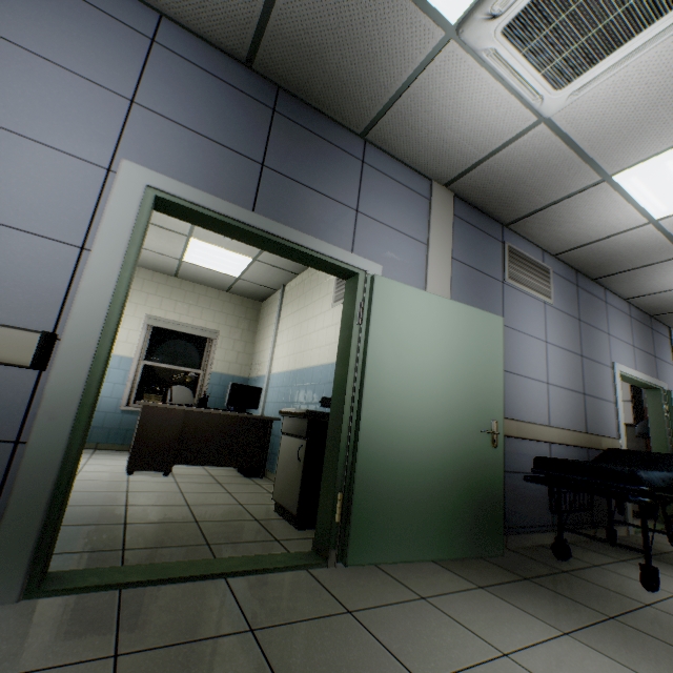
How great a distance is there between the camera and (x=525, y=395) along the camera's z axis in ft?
11.7

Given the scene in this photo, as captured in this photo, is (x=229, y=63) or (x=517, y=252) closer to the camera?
(x=229, y=63)

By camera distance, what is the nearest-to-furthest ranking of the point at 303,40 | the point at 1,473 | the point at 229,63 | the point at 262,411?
the point at 1,473 < the point at 303,40 < the point at 229,63 < the point at 262,411

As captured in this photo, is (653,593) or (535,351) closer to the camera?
(653,593)

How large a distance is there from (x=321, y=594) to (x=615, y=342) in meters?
5.35

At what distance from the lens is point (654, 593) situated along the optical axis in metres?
2.40

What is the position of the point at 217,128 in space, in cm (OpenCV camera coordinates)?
(-80, -139, 226)

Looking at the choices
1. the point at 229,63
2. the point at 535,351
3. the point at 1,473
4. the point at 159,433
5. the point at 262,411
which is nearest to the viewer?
the point at 1,473

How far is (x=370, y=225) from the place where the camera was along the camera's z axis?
2.83 metres

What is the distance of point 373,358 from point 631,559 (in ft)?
10.5

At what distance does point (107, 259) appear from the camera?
5.88 ft

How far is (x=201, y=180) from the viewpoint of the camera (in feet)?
7.05

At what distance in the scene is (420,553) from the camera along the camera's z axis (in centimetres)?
237

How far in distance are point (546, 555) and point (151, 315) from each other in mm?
6672

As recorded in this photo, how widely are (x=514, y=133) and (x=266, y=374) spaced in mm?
4805

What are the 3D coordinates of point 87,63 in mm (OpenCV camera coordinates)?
(-1418, -1556, 1919)

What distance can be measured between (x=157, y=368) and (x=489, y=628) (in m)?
6.33

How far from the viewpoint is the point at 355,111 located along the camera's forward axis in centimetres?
267

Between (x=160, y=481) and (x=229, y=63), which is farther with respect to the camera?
(x=160, y=481)

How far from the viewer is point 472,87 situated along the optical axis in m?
2.38

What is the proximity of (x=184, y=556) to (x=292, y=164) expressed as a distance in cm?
274

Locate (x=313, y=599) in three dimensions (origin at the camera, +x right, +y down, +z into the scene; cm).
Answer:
(-12, 137, 175)

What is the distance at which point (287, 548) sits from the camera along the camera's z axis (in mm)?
2389
